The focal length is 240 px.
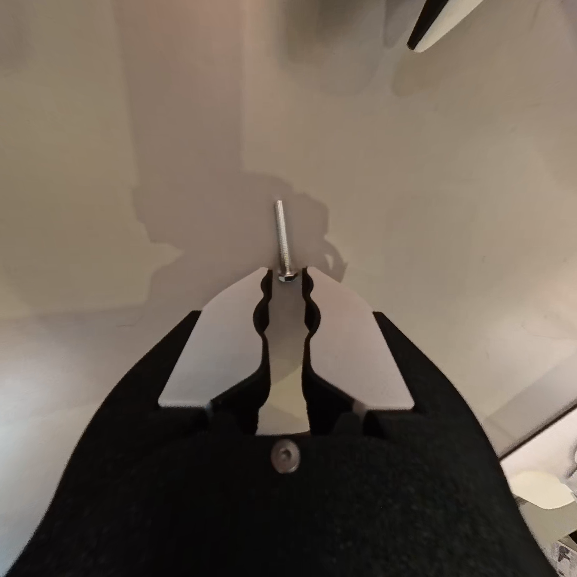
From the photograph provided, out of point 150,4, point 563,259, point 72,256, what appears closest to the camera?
point 150,4

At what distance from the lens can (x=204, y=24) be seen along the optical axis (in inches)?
3.96

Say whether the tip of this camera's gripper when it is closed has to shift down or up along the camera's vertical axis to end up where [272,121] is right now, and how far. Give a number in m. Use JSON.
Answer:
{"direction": "up", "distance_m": 0.071}

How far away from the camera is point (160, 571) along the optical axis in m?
0.036

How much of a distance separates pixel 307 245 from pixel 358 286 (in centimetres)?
4.4

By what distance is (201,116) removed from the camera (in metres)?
0.113

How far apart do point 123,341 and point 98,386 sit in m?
0.042

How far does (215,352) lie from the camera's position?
0.253 ft

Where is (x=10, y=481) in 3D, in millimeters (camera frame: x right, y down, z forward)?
(-217, 151, 189)

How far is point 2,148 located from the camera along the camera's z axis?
0.109 m

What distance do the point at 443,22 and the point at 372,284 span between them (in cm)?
11.6

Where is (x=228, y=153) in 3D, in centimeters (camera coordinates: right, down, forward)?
(-3.0, -6.7, 12.0)

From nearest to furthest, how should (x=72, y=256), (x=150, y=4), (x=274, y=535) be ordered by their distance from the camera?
(x=274, y=535) < (x=150, y=4) < (x=72, y=256)

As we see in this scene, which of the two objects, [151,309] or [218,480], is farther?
[151,309]

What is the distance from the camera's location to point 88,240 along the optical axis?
0.421 feet

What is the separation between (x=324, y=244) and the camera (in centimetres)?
14.4

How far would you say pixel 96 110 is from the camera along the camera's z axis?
0.353 ft

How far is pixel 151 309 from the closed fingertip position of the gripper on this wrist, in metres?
0.086

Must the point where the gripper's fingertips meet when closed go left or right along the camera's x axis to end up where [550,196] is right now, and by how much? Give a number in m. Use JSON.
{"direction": "right", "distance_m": 0.159}

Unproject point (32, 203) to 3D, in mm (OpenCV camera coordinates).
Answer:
(-126, -42, 119)

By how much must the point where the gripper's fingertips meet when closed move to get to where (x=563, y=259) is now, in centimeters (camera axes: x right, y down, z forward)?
(18.9, -1.0, 2.2)

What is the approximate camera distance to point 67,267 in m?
0.132

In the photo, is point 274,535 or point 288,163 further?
point 288,163

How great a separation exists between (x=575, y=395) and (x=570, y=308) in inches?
4.26

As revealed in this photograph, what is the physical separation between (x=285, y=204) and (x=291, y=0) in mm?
81

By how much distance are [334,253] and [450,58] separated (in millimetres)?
105

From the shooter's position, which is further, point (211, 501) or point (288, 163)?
point (288, 163)
